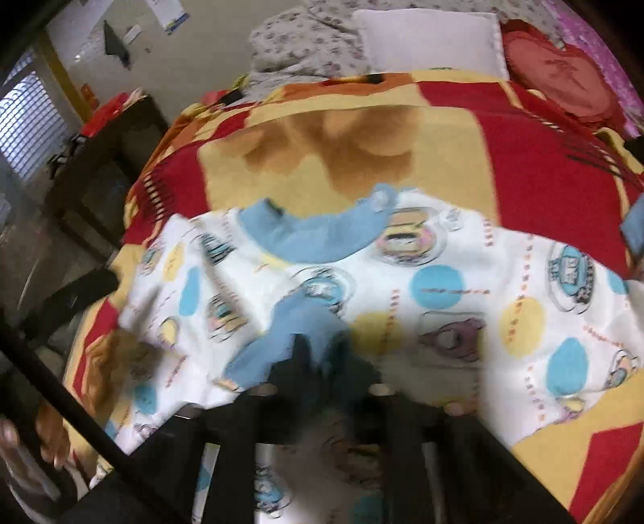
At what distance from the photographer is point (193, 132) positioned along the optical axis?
1.525ft

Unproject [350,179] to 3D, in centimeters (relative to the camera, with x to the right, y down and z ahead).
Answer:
(2.3, -6.8, 16.1)

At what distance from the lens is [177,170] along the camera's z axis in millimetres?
241

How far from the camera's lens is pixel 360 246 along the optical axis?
0.463 feet

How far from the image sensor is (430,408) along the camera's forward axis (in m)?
0.068

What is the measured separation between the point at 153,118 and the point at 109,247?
3.670 ft

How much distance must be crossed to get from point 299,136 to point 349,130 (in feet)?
0.130

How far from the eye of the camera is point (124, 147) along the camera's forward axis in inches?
52.87

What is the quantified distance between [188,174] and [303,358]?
243mm

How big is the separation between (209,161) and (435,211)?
0.211 m

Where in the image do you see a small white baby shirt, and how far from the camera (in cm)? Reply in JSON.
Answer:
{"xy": [462, 290], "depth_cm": 11.3}

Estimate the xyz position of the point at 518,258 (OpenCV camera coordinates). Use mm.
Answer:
(109, -10, 101)

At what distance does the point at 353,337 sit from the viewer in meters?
0.127

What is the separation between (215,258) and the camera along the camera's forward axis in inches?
6.52

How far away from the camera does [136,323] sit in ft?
0.504

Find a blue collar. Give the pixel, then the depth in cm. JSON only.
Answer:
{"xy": [314, 238], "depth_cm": 15.4}

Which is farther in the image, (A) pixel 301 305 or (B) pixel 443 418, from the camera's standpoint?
(A) pixel 301 305

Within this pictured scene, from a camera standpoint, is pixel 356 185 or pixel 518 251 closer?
pixel 518 251

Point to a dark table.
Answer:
(100, 161)

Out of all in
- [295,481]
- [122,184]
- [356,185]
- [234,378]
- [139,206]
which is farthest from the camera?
[122,184]
